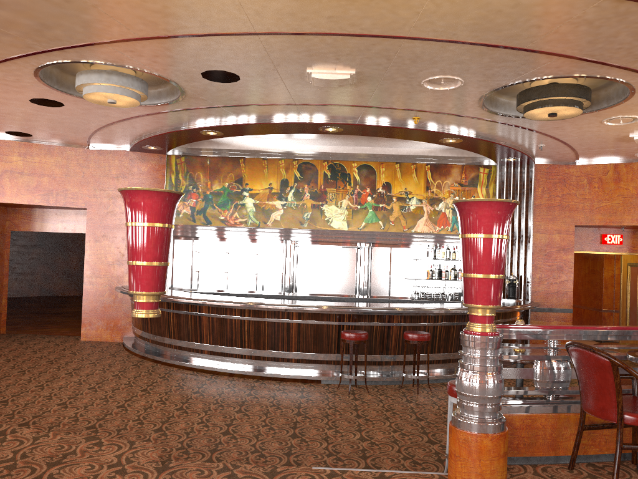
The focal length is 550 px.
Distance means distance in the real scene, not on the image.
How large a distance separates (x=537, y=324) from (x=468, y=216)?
773 cm

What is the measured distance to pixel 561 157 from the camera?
973cm

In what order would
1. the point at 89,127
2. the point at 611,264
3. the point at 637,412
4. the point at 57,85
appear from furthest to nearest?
the point at 611,264 > the point at 89,127 > the point at 57,85 > the point at 637,412

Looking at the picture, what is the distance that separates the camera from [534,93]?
20.2 feet

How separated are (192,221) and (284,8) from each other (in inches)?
264

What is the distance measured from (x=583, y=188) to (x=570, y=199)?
30cm

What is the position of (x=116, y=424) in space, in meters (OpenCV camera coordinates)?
(-1.95, 1.70, 5.31)

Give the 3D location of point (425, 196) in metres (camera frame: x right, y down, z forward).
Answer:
(2.01, -0.96, 10.45)

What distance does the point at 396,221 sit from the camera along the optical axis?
1045 cm

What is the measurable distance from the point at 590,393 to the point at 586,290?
11.2 meters

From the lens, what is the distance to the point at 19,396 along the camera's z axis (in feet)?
20.3

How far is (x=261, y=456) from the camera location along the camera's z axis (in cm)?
460

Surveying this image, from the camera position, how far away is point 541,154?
9.58 metres

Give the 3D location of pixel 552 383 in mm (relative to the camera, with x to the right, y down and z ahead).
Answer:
(1523, 885, 3596)

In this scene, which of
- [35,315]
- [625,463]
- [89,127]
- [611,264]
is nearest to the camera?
[625,463]

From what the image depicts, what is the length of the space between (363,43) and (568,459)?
12.1 ft

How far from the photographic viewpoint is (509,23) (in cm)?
445

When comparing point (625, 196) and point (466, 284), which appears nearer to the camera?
point (466, 284)

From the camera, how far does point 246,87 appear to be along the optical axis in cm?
638

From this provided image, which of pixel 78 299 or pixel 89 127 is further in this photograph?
pixel 78 299

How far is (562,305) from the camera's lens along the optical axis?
396 inches

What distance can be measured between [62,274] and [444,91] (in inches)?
732

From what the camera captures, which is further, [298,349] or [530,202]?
[530,202]
